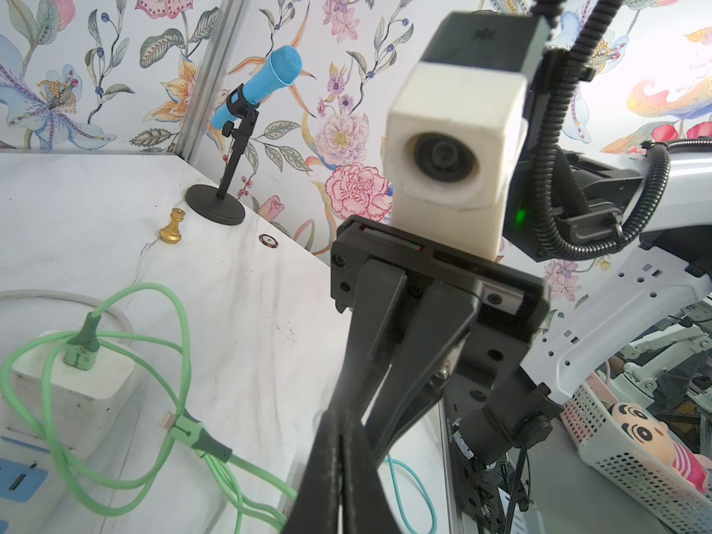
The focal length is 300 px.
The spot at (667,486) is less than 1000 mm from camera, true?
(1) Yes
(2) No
1
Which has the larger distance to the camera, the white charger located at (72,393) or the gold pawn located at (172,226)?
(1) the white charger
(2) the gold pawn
2
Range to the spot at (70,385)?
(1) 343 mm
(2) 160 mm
2
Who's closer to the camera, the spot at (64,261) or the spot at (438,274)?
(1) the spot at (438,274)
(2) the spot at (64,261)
1
